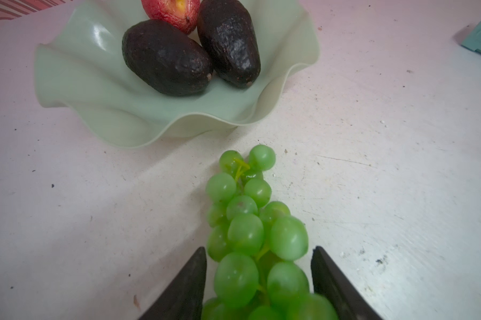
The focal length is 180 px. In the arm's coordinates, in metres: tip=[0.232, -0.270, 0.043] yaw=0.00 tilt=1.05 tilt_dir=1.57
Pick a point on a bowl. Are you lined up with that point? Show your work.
Bowl: at (83, 69)
Going straight down, the gripper lands at: (256, 266)
Offset right in the picture ≈ -0.147 m
Offset up in the picture ≈ 0.136 m
Picture right, in the arm's axes = (cos(yaw), sin(yaw)) = (cos(0.00), sin(0.00)) = (1.000, 0.000)
Picture up, in the arm's axes = (-sin(yaw), cos(yaw)) = (0.000, 1.000)
Move = offset right × picture right + offset up × picture up = -0.147 × (1.000, 0.000) + 0.136 × (0.000, 1.000) = (-0.147, 0.136) m
Target = tip + move = (0.232, -0.270) + (-0.147, 0.136) = (0.085, -0.134) m
Length of the move = √((-0.147)² + 0.136²) = 0.200 m
Lined up (within 0.02 m)? 0.200 ≥ 0.02, so no
